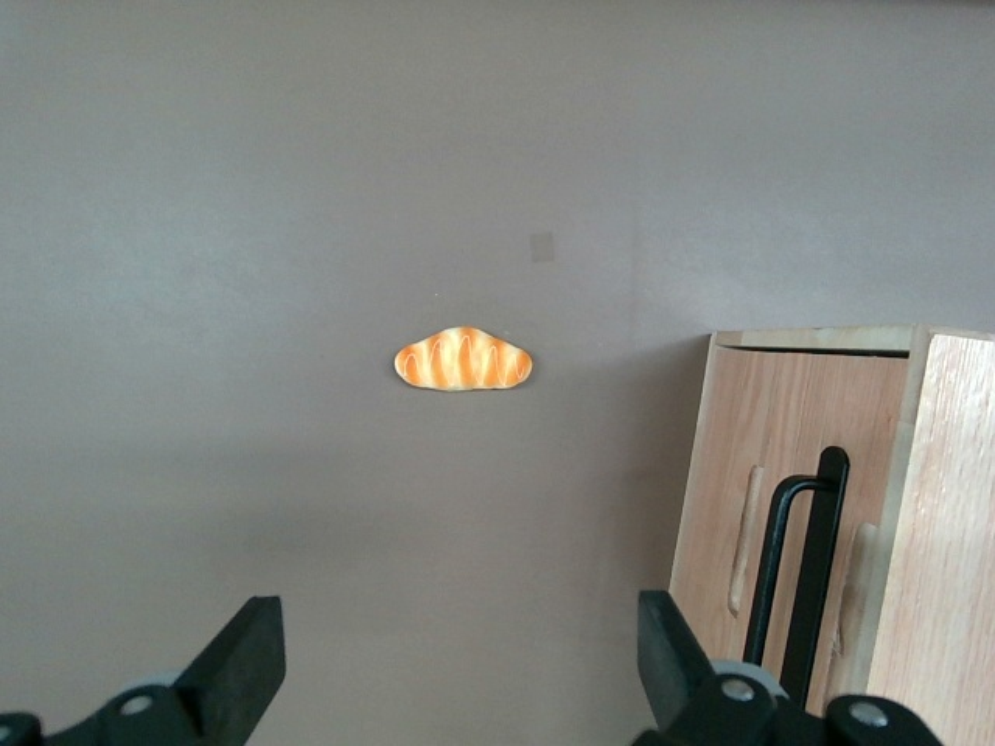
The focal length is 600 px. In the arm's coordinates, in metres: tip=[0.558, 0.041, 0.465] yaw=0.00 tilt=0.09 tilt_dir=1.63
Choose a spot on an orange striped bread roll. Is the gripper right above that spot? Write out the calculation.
Orange striped bread roll: at (460, 358)
Spot straight below the gripper: (490, 396)
Error right in the picture ≈ -0.028 m
Error up in the picture ≈ 0.042 m
Picture right, in the arm's axes = (cos(yaw), sin(yaw)) = (cos(0.00), sin(0.00)) = (1.000, 0.000)
Picture up, in the arm's axes = (-sin(yaw), cos(yaw)) = (0.000, 1.000)
Move = error right * picture right + error up * picture up = -0.028 * (1.000, 0.000) + 0.042 * (0.000, 1.000) = (-0.028, 0.042) m
New position = tip + move = (0.558, 0.041) + (-0.028, 0.042) = (0.530, 0.083) m
Length of the move = sqrt((-0.028)^2 + 0.042^2) = 0.050 m
Lined up (within 0.02 m)? 0.050 >= 0.02, so no
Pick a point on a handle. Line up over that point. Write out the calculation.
Handle: at (827, 482)
Spot straight below the gripper: (490, 396)
Error right in the picture ≈ 0.209 m
Error up in the picture ≈ -0.028 m
Picture right, in the arm's axes = (cos(yaw), sin(yaw)) = (cos(0.00), sin(0.00)) = (1.000, 0.000)
Picture up, in the arm's axes = (-sin(yaw), cos(yaw)) = (0.000, 1.000)
Move = error right * picture right + error up * picture up = 0.209 * (1.000, 0.000) + (-0.028) * (0.000, 1.000) = (0.209, -0.028) m
New position = tip + move = (0.558, 0.041) + (0.209, -0.028) = (0.767, 0.013) m
Length of the move = sqrt(0.209^2 + (-0.028)^2) = 0.211 m
Lined up to begin with (within 0.02 m)? 0.211 >= 0.02, so no
